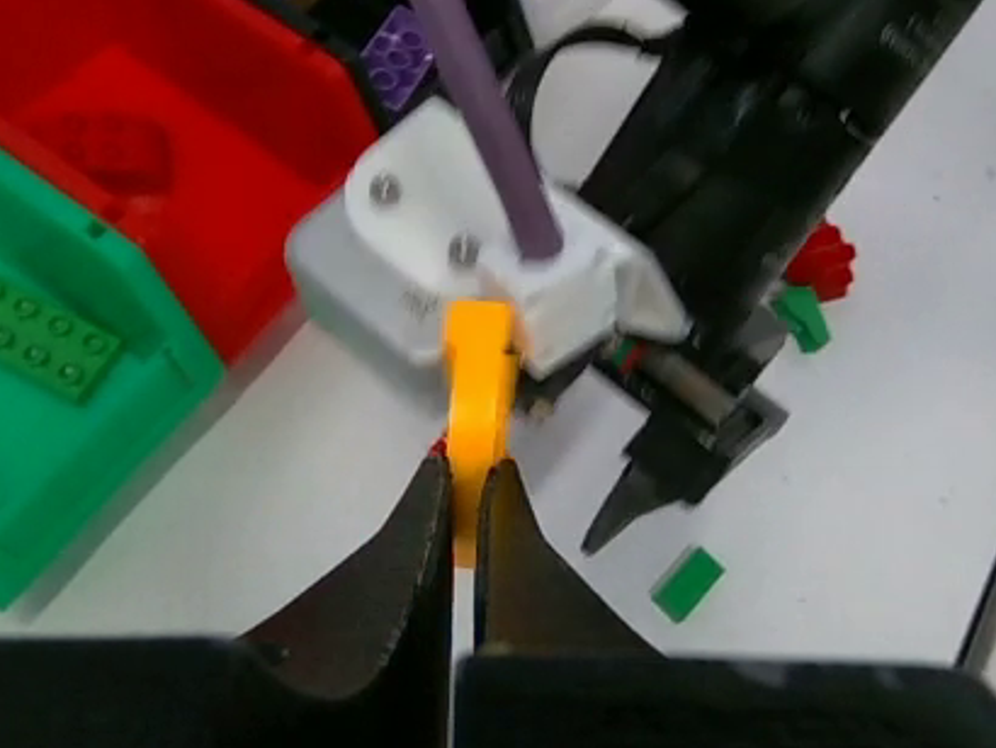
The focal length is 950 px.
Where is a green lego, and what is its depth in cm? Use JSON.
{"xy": [25, 333], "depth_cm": 38.8}
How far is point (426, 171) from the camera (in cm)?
17.2
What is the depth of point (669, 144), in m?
0.23
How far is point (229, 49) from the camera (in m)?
0.42
